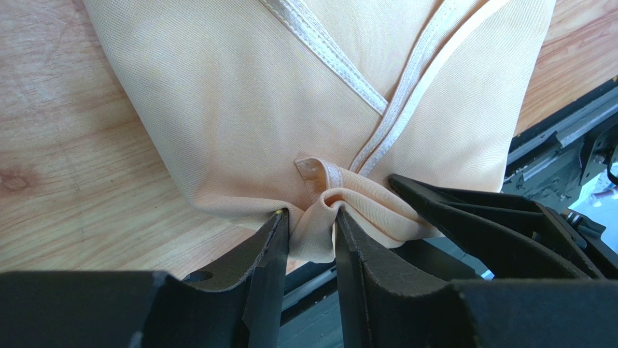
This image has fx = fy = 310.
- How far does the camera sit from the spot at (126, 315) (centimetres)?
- about 3.1 centimetres
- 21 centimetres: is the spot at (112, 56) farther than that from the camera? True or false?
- false
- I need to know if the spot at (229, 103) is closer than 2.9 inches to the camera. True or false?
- false
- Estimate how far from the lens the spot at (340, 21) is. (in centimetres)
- about 14.0 centimetres
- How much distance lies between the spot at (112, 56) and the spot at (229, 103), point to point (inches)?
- about 1.7 inches
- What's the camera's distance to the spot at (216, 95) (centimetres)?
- about 12.6 centimetres
